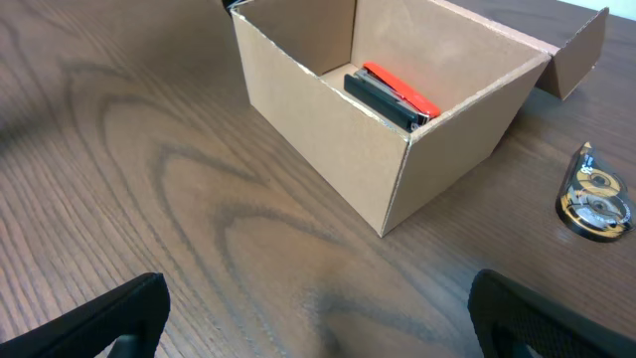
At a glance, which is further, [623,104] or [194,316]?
[623,104]

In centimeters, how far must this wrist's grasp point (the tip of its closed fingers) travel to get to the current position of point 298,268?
12.9

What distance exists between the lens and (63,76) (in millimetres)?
368

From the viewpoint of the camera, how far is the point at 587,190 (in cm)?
24.3

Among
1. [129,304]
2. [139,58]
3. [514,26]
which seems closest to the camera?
[129,304]

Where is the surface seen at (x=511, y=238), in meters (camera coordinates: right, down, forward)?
(0.143, 0.044, 0.234)

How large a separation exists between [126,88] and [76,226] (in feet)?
0.574

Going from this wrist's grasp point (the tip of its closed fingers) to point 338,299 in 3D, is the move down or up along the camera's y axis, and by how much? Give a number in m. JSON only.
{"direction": "down", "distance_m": 0.044}

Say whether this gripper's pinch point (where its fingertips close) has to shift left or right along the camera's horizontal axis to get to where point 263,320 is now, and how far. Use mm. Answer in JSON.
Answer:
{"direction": "left", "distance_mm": 32}

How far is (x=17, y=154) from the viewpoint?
291 millimetres

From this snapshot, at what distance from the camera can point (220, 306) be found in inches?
8.10

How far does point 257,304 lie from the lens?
20.6 centimetres

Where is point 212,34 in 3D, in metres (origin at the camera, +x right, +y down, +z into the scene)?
(-0.135, -0.188, 0.422)

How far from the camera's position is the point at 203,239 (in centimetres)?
23.6

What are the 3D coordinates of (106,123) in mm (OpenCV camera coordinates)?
(-205, -53, 316)

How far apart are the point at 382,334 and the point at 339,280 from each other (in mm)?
41

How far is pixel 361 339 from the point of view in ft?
0.634

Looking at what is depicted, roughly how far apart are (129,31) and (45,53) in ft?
0.333

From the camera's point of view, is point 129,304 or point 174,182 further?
point 174,182

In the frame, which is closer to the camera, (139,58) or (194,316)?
(194,316)

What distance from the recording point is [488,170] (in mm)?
274

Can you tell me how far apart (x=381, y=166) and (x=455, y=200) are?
103 mm

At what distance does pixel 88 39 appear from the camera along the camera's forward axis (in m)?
0.419

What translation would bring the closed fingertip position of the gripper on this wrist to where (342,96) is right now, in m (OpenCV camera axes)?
(0.016, -0.080, 0.087)

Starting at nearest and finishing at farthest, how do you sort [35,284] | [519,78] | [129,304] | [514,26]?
1. [129,304]
2. [519,78]
3. [35,284]
4. [514,26]

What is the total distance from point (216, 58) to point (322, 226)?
0.261 m

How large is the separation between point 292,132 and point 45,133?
243mm
